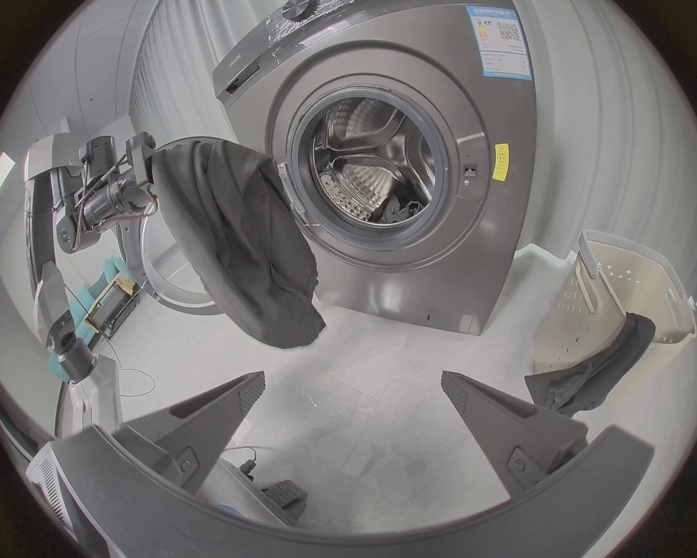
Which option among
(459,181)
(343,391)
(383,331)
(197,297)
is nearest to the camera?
(459,181)

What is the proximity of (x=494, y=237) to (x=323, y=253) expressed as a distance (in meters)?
0.415

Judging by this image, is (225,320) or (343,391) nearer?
(343,391)

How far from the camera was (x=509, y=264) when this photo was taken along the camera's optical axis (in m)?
0.300

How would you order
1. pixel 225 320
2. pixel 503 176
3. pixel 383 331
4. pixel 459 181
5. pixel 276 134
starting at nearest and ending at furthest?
pixel 503 176, pixel 459 181, pixel 276 134, pixel 383 331, pixel 225 320

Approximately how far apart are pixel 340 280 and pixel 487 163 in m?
0.476

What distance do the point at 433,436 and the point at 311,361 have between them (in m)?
0.426

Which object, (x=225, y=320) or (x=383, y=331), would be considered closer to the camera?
(x=383, y=331)

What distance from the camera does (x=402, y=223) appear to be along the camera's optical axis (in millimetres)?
435

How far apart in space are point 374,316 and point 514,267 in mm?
631

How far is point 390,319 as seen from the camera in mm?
639

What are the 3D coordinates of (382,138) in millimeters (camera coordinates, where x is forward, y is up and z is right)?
(483, 424, 99)

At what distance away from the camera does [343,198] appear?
660 mm

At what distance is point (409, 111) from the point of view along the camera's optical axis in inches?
8.41

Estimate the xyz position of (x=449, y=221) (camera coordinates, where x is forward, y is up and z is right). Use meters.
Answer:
(0.311, 0.104, 0.182)

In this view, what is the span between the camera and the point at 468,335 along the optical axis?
513 millimetres

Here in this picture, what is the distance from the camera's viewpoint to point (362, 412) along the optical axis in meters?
0.443

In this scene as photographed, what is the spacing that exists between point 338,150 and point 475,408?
732 mm

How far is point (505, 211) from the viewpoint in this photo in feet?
0.800

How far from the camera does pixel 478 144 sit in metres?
0.202

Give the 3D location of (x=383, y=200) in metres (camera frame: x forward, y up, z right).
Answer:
(0.626, 0.274, 0.118)

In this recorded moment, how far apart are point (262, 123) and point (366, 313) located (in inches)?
24.80
